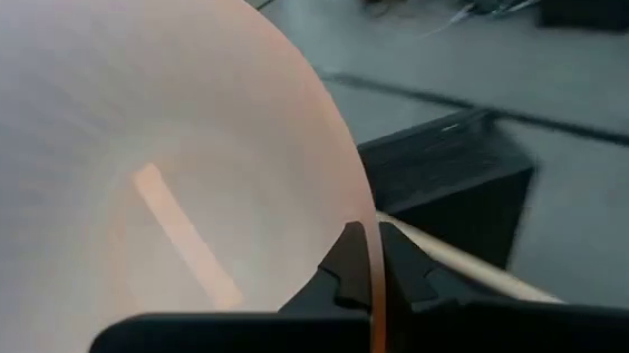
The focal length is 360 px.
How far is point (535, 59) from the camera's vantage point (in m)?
2.13

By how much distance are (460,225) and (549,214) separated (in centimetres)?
82.4

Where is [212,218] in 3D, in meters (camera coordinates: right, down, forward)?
(-0.045, 0.019, 0.161)

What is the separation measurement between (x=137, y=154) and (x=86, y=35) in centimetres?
5.3

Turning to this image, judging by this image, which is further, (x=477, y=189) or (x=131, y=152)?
(x=477, y=189)

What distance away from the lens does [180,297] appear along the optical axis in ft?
0.51

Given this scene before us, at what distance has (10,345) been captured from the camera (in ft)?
0.47

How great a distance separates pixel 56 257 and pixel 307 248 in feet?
0.36

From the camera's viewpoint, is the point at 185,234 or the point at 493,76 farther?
the point at 493,76

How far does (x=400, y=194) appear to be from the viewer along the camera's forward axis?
76.1 cm

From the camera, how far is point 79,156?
0.16 meters

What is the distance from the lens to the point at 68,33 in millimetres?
148

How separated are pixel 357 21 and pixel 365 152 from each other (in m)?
2.53

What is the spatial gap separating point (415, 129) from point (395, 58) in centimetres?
176.9

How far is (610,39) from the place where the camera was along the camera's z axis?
82.60 inches

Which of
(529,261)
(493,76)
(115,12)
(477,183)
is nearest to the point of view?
(115,12)

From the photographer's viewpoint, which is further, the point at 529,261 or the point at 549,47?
the point at 549,47

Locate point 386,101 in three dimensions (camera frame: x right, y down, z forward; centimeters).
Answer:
(43.0, -44.5, 214.9)

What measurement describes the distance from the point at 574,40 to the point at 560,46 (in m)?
0.10

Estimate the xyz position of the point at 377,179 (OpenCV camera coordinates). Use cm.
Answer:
(14.2, 0.8, 80.8)

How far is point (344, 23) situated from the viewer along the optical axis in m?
3.08

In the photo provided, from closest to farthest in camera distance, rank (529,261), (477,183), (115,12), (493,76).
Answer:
(115,12) → (477,183) → (529,261) → (493,76)

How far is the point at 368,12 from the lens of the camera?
3.14 metres
